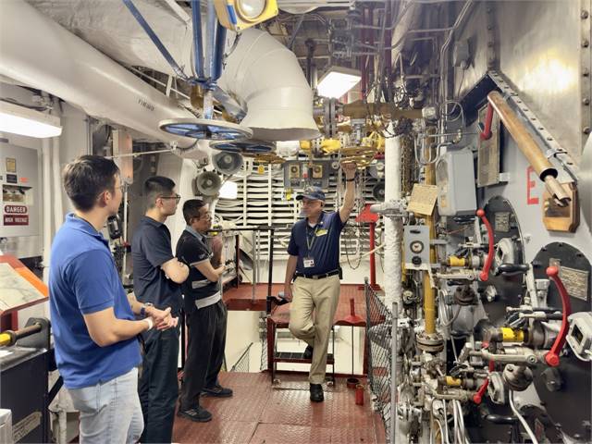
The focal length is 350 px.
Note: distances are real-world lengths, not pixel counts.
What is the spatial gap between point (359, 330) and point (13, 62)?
563 cm

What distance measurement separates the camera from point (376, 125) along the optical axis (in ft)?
9.14

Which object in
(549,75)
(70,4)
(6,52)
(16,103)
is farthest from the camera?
(16,103)

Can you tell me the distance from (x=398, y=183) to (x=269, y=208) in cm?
330

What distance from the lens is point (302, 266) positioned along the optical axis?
10.2 feet

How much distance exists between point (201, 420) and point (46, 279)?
155 cm

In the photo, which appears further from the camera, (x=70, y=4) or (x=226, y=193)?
(x=226, y=193)

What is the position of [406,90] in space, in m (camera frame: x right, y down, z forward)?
(0.86, -1.03, 2.75)

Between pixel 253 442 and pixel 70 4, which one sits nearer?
pixel 70 4

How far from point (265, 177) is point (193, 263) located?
3.92 metres

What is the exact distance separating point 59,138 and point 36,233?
2.37 ft

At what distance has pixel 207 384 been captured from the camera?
3150mm

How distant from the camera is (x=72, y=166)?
1.51 meters

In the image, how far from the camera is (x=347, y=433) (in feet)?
8.50

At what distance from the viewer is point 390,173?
10.9 ft

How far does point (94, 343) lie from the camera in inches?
58.1

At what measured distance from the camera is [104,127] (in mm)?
3023

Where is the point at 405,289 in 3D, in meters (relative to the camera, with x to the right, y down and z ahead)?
(1.03, 0.63, 3.32)

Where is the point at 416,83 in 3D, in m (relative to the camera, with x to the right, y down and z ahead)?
(0.95, -1.09, 2.77)

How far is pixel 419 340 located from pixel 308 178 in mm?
3616

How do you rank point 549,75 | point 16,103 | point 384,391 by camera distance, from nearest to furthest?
point 549,75
point 16,103
point 384,391

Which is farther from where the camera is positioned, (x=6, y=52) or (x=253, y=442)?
(x=253, y=442)

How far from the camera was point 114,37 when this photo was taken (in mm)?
2031
